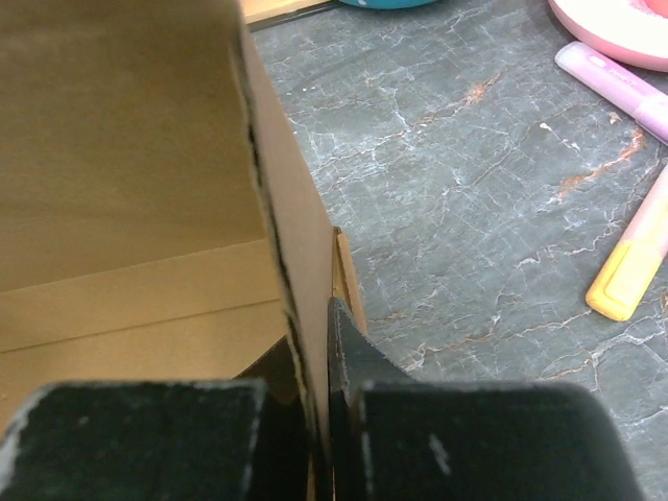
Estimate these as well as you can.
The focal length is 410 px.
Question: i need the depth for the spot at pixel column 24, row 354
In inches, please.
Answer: 10.2 inches

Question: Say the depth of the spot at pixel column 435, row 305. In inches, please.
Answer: 9.7 inches

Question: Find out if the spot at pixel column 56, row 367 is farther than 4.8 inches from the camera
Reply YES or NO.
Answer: YES

